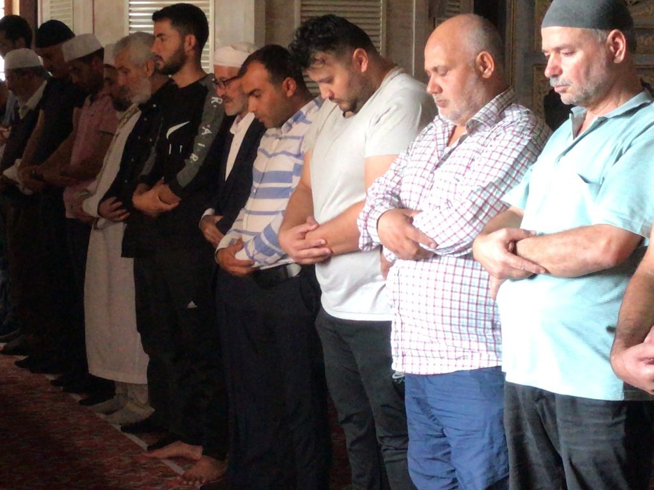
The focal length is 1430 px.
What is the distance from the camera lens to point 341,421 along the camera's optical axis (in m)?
3.82

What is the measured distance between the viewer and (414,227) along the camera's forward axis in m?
3.13

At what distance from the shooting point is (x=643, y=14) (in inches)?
418

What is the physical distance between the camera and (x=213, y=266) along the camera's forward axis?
193 inches

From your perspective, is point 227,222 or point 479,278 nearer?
point 479,278

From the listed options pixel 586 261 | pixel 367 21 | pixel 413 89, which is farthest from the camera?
pixel 367 21

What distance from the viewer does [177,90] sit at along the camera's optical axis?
508 cm

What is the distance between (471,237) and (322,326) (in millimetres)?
821

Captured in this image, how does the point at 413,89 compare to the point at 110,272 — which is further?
the point at 110,272

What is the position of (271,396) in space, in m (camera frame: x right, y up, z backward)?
(-0.17, -0.46, -4.31)

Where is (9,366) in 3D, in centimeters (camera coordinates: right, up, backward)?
(-151, -58, -675)

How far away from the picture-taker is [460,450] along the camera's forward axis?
316 cm

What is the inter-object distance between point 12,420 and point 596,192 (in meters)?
3.51

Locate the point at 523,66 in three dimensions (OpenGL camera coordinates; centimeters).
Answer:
(149, 135, -1092)

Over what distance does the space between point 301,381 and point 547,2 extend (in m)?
7.40

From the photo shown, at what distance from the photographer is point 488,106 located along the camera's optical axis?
3.13 metres

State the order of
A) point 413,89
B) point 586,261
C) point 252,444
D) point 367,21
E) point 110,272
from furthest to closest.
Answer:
point 367,21
point 110,272
point 252,444
point 413,89
point 586,261

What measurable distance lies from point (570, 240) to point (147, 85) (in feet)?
10.5

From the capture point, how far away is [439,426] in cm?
326

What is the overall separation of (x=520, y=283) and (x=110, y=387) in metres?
3.52

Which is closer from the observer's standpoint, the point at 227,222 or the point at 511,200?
the point at 511,200

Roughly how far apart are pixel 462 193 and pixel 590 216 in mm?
378

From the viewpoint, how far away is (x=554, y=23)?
2779 millimetres
